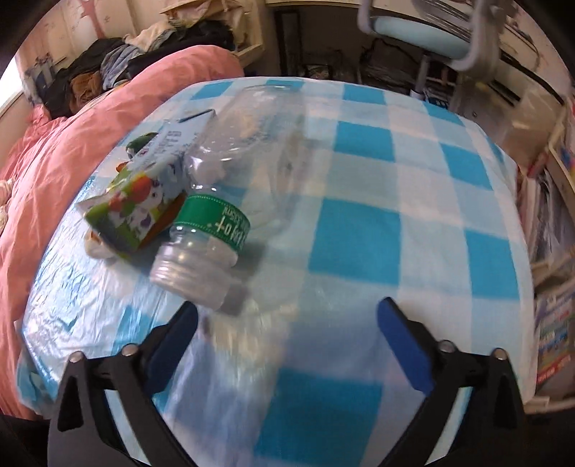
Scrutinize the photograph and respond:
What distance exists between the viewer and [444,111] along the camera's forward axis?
0.204m

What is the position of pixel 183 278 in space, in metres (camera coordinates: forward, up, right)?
(0.085, -0.015, -0.044)

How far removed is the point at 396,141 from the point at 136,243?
0.746 feet

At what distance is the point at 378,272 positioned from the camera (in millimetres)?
120

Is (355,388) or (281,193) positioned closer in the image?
(355,388)

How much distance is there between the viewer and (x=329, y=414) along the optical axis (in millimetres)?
84

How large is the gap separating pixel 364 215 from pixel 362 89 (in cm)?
21.7

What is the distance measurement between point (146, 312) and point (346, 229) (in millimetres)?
139

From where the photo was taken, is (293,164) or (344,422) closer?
(344,422)

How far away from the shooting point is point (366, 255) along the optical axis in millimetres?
126

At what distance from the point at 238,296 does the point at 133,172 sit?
0.362 feet

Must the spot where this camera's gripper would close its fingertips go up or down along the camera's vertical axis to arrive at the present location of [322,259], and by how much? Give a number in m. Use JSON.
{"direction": "up", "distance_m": 0.026}

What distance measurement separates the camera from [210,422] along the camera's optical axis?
0.271ft

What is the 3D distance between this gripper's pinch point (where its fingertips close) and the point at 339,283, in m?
0.033

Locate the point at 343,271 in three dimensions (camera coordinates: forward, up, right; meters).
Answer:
(0.122, -0.017, 0.031)

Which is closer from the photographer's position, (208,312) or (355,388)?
(355,388)

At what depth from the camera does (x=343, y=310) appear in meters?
0.111

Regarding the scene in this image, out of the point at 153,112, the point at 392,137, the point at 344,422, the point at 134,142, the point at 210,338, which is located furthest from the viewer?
the point at 153,112

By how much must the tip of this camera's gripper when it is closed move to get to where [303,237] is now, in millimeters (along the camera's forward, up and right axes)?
(6, 39, 8)

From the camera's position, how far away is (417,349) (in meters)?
0.066

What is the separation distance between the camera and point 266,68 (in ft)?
2.494

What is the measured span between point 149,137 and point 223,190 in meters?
0.119

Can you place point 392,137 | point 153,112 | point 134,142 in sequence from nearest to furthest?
point 134,142 < point 392,137 < point 153,112

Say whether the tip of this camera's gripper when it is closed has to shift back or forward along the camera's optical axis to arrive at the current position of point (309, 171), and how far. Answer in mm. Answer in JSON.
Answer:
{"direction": "forward", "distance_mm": 33}

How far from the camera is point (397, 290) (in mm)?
113

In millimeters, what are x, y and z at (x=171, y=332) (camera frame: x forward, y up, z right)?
(79, -39, -49)

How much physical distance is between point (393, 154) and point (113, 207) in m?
0.211
